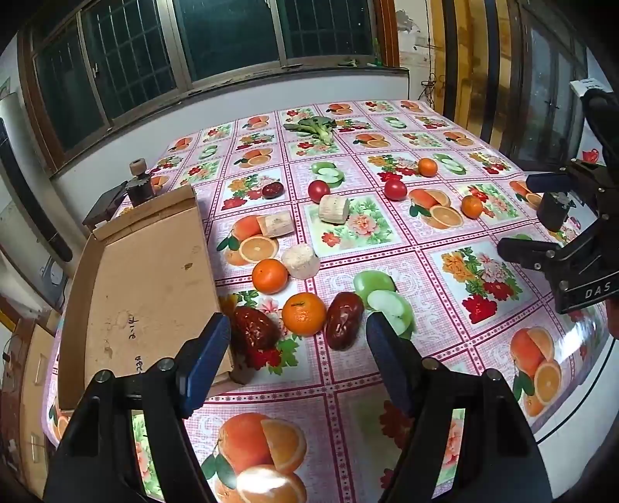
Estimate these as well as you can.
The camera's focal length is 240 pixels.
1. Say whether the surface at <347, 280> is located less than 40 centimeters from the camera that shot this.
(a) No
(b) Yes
(b) Yes
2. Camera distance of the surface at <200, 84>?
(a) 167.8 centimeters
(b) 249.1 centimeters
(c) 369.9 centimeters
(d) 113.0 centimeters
(d) 113.0 centimeters
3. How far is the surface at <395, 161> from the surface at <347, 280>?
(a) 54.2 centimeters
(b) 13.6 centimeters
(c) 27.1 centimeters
(c) 27.1 centimeters
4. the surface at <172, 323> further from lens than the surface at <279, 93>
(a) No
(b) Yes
(a) No
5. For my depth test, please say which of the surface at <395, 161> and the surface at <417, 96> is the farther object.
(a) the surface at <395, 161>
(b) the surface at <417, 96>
(b) the surface at <417, 96>
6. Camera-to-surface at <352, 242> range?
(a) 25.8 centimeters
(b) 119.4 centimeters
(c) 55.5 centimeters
(a) 25.8 centimeters
